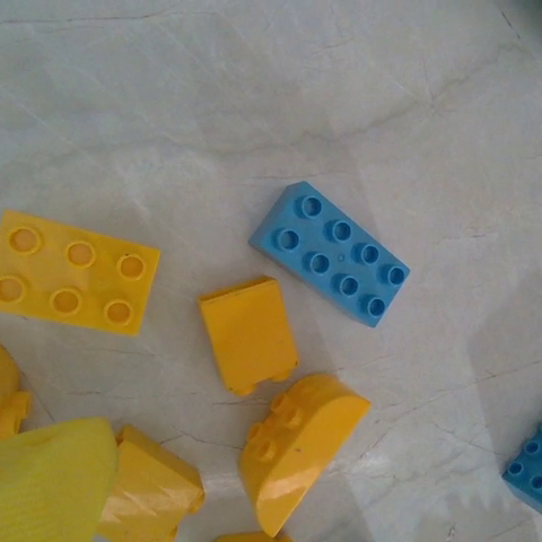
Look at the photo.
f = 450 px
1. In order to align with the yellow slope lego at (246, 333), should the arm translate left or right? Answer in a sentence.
The side of the gripper that the yellow slope lego at (246, 333) is on is the left.
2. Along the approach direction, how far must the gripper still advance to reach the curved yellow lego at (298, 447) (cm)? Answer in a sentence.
Measured along the approach axis, the fingertips are short of the curved yellow lego at (298, 447) by 5.5 centimetres.
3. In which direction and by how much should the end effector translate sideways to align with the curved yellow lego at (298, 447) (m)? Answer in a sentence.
The off-center distance of the curved yellow lego at (298, 447) from the gripper centerline is 0.014 metres left.
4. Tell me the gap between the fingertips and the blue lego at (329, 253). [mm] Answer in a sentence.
The blue lego at (329, 253) sits 100 millimetres from the gripper's fingertips.
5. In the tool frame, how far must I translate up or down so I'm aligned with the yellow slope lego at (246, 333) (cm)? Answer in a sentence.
For the arm to point straight at the yellow slope lego at (246, 333), its up/down shift in the end effector's frame is 2.6 centimetres down.
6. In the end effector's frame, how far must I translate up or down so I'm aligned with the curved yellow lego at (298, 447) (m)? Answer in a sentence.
For the arm to point straight at the curved yellow lego at (298, 447), its up/down shift in the gripper frame is 0.063 metres down.
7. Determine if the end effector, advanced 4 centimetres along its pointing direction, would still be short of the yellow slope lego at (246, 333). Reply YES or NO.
YES
